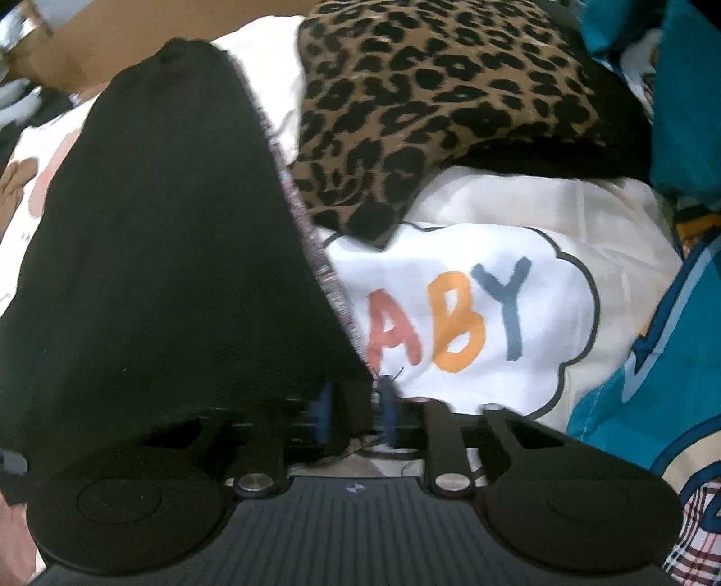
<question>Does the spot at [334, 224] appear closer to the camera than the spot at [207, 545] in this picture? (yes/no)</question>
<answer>No.</answer>
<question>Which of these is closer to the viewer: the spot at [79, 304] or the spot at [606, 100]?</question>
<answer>The spot at [606, 100].</answer>
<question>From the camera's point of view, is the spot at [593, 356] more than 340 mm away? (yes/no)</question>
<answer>No.</answer>
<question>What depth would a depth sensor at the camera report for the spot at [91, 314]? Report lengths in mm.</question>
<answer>178 mm.</answer>
